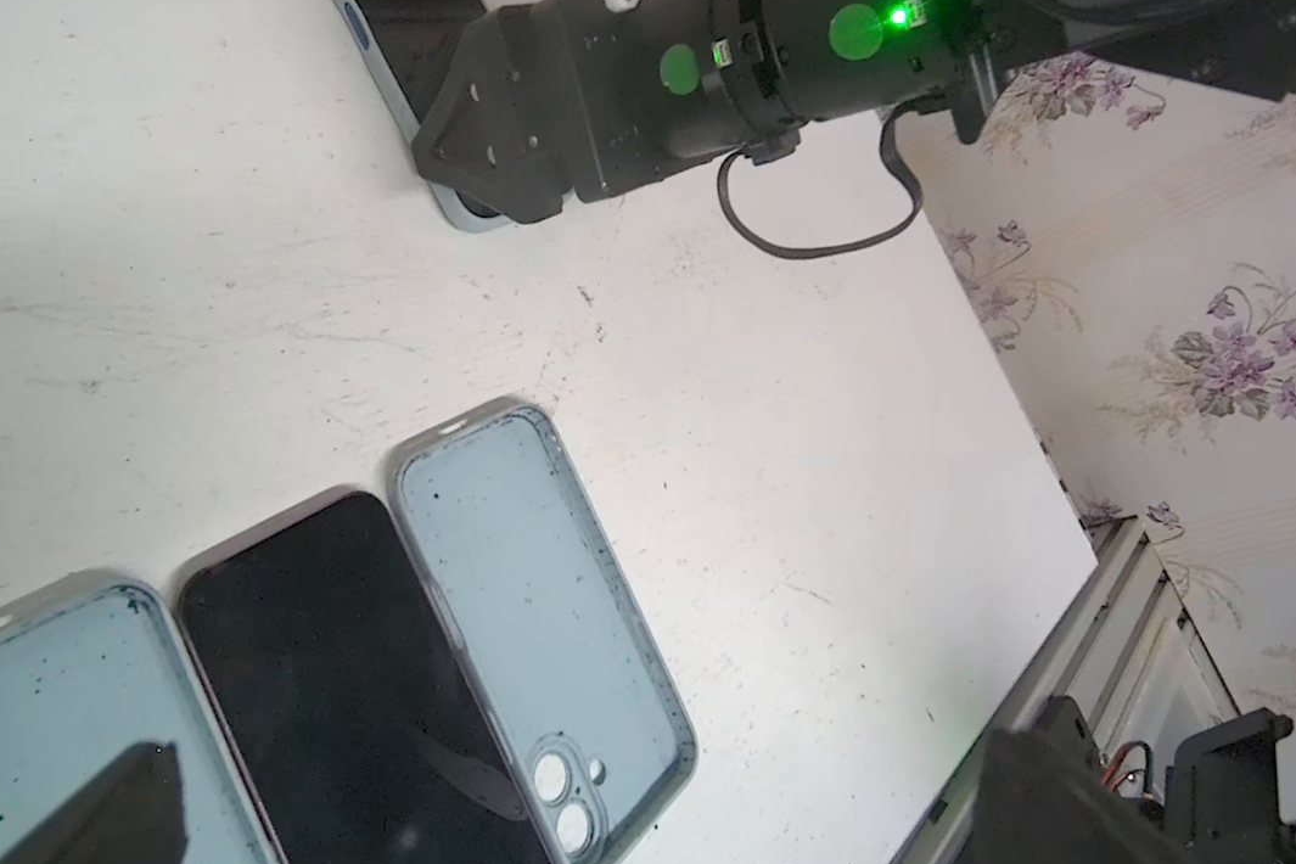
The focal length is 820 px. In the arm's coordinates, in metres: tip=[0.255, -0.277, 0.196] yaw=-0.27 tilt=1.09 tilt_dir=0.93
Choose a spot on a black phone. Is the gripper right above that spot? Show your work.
Black phone: pixel (413, 850)
Going straight down, the gripper lands at: (203, 803)
Offset right in the image ≈ 0.061 m
Offset up in the image ≈ -0.012 m
Image right, in the arm's axes = (cos(yaw), sin(yaw)) = (cos(-0.27), sin(-0.27)) = (0.964, -0.267)
Image up, in the arm's axes = (-sin(yaw), cos(yaw)) = (0.267, 0.964)
Move = offset right × image right + offset up × image up = 0.061 × (0.964, -0.267) + (-0.012) × (0.267, 0.964) = (0.056, -0.028) m
New position = tip + move = (0.255, -0.277) + (0.056, -0.028) = (0.311, -0.305) m
Distance to move = √(0.056² + (-0.028)²) = 0.063 m
Lined up (within 0.02 m)? 0.063 ≥ 0.02, so no
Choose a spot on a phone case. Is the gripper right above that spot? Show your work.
Phone case: pixel (510, 545)
Going straight down, the gripper lands at: (203, 803)
Offset right in the image ≈ 0.092 m
Offset up in the image ≈ 0.078 m
Image right, in the arm's axes = (cos(yaw), sin(yaw)) = (cos(-0.27), sin(-0.27)) = (0.964, -0.267)
Image up, in the arm's axes = (-sin(yaw), cos(yaw)) = (0.267, 0.964)
Move = offset right × image right + offset up × image up = 0.092 × (0.964, -0.267) + 0.078 × (0.267, 0.964) = (0.110, 0.051) m
New position = tip + move = (0.255, -0.277) + (0.110, 0.051) = (0.365, -0.226) m
Distance to move = √(0.110² + 0.051²) = 0.121 m
Lined up (within 0.02 m)? 0.121 ≥ 0.02, so no
